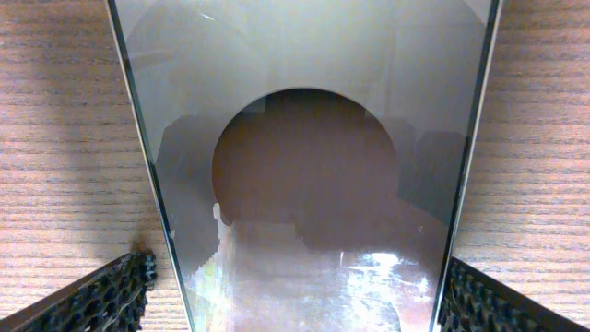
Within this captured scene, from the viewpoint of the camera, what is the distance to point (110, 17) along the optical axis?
0.217 ft

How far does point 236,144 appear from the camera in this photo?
0.072 m

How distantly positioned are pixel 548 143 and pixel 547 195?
0.054ft

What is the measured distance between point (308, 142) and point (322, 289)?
1.79 inches

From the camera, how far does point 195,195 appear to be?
77 mm

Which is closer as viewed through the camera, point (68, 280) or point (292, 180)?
point (292, 180)

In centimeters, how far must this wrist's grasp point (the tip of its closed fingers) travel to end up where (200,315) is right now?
3.6

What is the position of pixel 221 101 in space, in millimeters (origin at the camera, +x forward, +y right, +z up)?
(68, -17, 15)

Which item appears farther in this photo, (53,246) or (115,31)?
(53,246)

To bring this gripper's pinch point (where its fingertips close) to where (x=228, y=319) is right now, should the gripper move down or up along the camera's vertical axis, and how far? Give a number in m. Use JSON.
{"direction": "down", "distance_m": 0.017}

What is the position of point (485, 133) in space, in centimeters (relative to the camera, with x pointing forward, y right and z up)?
(7.7, 4.9, 0.9)

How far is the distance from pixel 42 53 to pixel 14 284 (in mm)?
80

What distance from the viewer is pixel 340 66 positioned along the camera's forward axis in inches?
2.54

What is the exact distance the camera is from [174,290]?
10.0 centimetres

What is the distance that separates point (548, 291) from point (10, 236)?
173 mm

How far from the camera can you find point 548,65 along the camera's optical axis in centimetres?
7.1

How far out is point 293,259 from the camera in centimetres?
8.5

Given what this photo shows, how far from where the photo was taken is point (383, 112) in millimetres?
68

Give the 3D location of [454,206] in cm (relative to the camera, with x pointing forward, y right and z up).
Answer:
(7.8, 4.1, -1.0)

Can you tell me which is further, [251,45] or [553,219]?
[553,219]

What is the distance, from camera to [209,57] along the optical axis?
0.064 metres

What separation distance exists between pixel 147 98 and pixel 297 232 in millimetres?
50

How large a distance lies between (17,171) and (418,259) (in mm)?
115

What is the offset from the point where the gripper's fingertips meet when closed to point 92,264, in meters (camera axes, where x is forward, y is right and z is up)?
(0.001, -0.065, 0.002)

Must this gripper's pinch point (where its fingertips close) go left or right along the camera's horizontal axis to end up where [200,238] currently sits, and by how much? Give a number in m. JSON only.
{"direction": "left", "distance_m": 0.026}
